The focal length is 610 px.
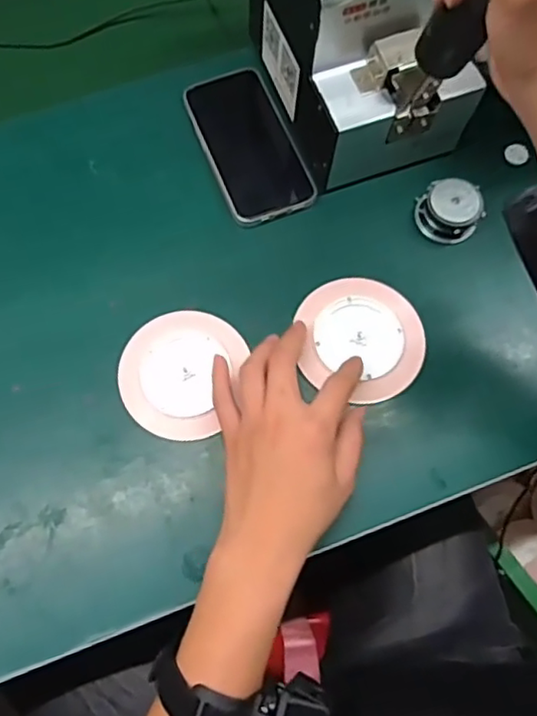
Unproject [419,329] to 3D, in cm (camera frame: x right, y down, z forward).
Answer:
(11.7, -2.2, 48.4)

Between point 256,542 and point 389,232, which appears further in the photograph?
point 389,232

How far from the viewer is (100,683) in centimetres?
52.3

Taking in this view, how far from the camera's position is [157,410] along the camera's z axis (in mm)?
454

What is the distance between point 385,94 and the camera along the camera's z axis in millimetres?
460

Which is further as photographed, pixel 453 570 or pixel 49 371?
pixel 453 570

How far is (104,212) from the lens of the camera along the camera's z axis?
51.8cm

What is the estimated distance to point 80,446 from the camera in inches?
17.73

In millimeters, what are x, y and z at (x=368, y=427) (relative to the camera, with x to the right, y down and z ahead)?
(74, 52, 460)

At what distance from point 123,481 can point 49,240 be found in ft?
0.704

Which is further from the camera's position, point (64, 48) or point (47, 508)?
point (64, 48)

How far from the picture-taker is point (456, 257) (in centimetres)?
50.8

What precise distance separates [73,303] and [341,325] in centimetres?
22.0

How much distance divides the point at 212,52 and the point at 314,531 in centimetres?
45.6

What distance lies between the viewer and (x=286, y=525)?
14.94 inches

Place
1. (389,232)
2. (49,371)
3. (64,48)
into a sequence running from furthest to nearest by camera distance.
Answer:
(64,48) > (389,232) > (49,371)

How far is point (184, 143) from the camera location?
1.768ft

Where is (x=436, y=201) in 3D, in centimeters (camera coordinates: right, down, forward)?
(13.3, -12.5, 49.7)

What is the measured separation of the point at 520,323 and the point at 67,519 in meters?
0.374

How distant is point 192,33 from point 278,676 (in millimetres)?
615

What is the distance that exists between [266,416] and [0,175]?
32.2 centimetres

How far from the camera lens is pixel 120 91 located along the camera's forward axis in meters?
0.559

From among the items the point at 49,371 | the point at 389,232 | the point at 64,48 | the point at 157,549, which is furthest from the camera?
the point at 64,48
